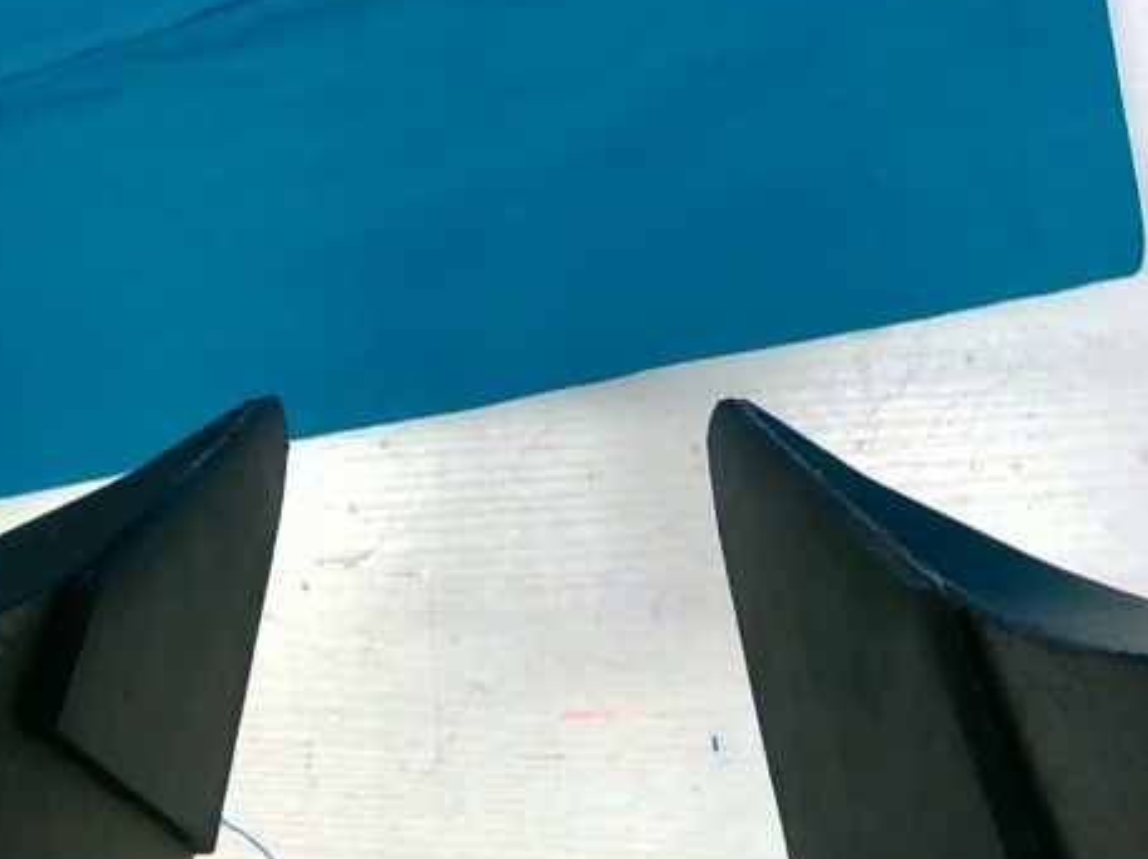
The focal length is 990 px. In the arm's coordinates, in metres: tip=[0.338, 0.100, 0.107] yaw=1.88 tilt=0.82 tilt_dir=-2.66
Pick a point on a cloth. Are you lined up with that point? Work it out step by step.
Cloth: pixel (393, 51)
Spot straight below the gripper: (570, 350)
Error right in the picture ≈ -0.043 m
Error up in the picture ≈ 0.073 m
Picture right, in the arm's axes = (cos(yaw), sin(yaw)) = (cos(1.88), sin(1.88)) = (-0.304, 0.953)
Picture up, in the arm's axes = (-sin(yaw), cos(yaw)) = (-0.953, -0.304)
Move = error right * picture right + error up * picture up = -0.043 * (-0.304, 0.953) + 0.073 * (-0.953, -0.304) = (-0.056, -0.063) m
Target = tip + move = (0.338, 0.100) + (-0.056, -0.063) = (0.282, 0.037) m
Distance to move = sqrt((-0.056)^2 + (-0.063)^2) = 0.084 m
Lined up (within 0.02 m)? 0.084 >= 0.02, so no
